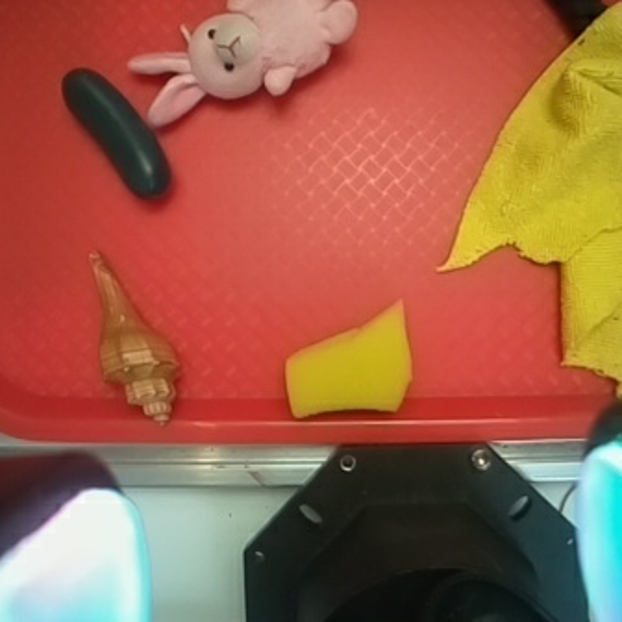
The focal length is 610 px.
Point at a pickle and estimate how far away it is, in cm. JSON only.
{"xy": [113, 134], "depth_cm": 26.6}
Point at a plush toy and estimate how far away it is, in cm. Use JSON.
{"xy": [247, 45], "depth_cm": 25.3}
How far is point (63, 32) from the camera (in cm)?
28.8
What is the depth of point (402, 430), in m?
0.266
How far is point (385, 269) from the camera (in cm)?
28.4
